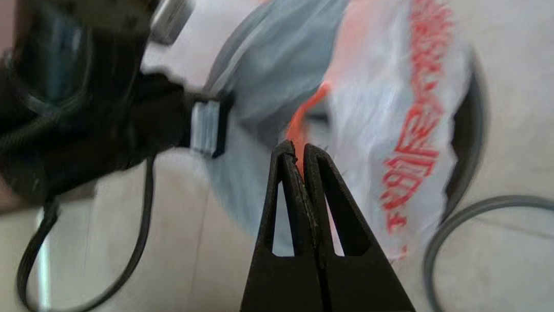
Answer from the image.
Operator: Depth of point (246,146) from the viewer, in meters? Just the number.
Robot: 0.32
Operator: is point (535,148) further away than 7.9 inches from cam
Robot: Yes
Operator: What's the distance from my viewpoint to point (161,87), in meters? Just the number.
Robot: 0.27
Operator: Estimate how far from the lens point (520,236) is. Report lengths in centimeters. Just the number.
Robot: 47
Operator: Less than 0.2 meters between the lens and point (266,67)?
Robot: No
